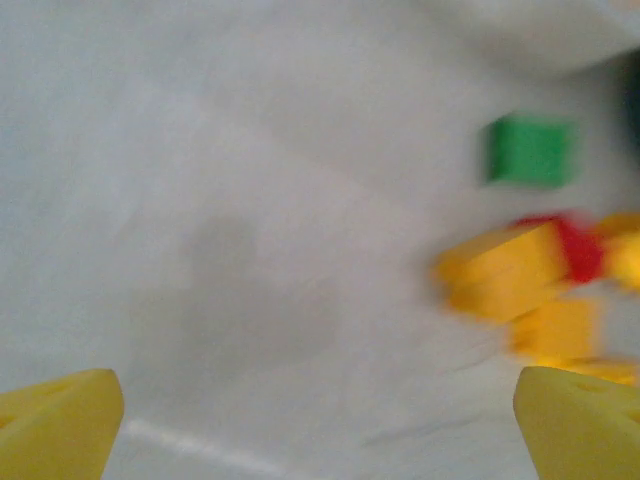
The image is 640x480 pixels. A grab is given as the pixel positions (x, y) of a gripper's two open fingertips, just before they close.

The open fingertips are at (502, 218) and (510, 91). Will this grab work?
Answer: No

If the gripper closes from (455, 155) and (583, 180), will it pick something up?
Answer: Yes

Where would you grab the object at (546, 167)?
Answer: [[453, 157], [585, 157]]

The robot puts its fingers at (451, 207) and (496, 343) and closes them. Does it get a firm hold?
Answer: Yes

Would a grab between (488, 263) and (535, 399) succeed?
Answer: No

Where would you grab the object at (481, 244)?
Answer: [[493, 339], [533, 188]]

